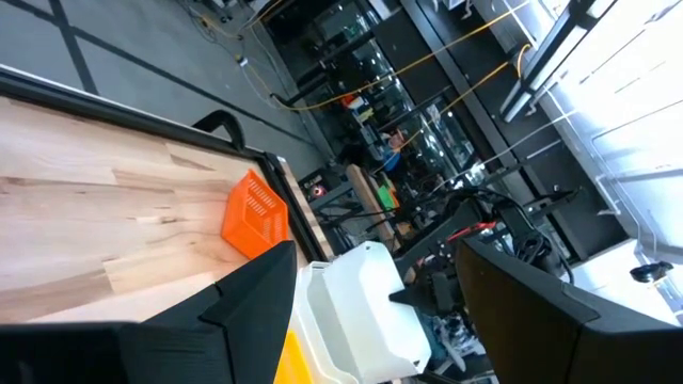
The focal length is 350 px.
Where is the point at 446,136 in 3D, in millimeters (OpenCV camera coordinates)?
(1207, -707, 4103)

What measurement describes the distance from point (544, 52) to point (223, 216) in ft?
8.785

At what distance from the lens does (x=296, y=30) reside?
181.43 inches

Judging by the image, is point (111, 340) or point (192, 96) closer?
point (111, 340)

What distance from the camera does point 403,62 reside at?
4200mm

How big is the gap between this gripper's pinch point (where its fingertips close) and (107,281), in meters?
0.338

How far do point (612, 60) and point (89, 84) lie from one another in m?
3.872

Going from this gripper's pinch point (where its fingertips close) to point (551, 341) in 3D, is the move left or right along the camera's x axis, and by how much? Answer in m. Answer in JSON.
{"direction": "right", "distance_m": 0.028}

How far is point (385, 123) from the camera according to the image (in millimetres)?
4058

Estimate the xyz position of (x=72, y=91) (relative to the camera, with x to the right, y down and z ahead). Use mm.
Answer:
(-321, -123, 402)

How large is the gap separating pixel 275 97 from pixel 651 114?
146.46 inches

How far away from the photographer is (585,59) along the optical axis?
3.255m

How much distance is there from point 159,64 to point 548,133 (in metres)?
3.994

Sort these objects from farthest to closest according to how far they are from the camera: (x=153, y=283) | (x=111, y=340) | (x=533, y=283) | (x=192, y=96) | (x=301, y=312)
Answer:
(x=192, y=96)
(x=301, y=312)
(x=153, y=283)
(x=533, y=283)
(x=111, y=340)

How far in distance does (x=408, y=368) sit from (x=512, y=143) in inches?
161.17

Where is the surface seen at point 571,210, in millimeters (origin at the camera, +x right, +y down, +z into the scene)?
(2639, 178, 3994)

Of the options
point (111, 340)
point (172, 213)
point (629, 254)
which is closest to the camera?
point (111, 340)

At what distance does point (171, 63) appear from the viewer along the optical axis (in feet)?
7.988

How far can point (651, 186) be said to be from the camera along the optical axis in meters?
3.335

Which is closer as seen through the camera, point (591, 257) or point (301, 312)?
point (301, 312)

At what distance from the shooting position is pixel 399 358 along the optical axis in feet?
1.647

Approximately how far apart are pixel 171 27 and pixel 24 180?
297.3cm

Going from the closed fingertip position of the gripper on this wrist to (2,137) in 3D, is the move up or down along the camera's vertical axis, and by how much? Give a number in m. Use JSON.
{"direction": "up", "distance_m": 0.073}

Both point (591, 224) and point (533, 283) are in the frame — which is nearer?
point (533, 283)

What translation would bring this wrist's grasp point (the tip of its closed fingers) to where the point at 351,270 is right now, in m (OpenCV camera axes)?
(0.000, 0.098, 0.430)

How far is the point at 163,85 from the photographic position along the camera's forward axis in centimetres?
220.5

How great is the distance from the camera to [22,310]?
262 mm
